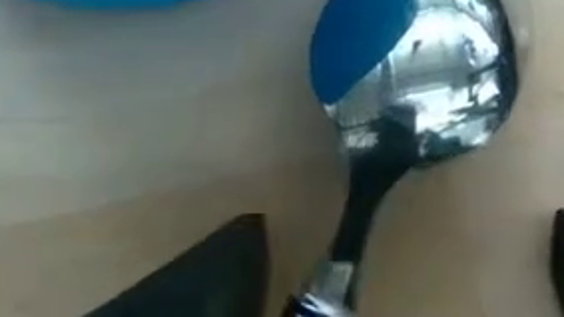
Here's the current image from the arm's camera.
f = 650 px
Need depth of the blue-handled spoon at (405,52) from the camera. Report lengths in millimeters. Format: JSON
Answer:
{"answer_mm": 99}
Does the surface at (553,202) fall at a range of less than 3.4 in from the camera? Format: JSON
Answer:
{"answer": false}
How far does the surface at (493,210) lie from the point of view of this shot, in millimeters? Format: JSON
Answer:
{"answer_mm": 113}
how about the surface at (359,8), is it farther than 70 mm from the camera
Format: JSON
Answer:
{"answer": true}
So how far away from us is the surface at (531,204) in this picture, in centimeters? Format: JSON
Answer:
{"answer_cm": 11.2}
